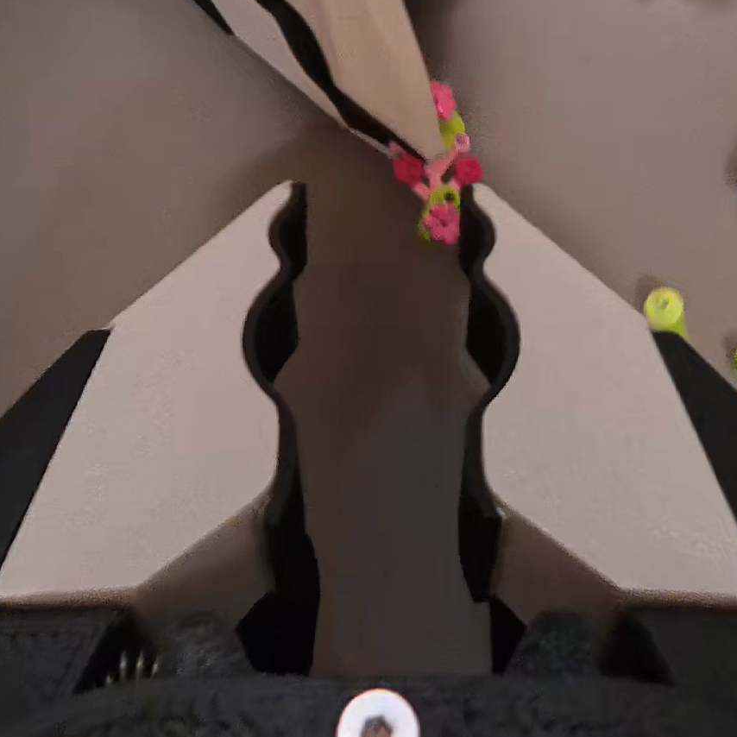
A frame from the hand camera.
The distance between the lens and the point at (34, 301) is 22 centimetres.
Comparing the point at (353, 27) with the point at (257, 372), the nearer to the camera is the point at (257, 372).
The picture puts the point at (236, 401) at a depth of 9 centimetres.
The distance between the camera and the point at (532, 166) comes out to 18 centimetres.
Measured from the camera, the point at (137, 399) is 9 centimetres away.
